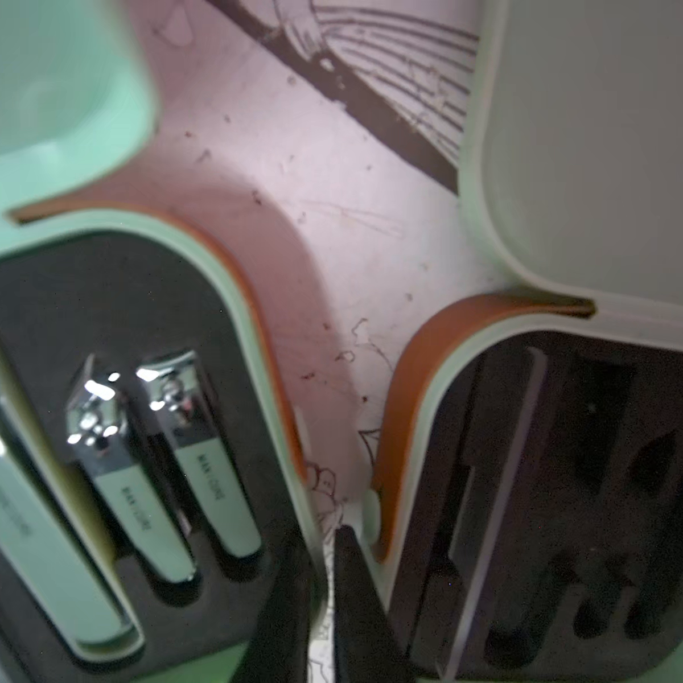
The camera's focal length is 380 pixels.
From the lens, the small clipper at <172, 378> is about 0.077 metres away.
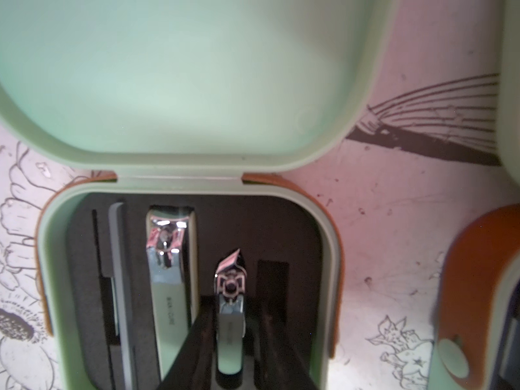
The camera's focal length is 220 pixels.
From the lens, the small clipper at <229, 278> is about 0.083 metres away.
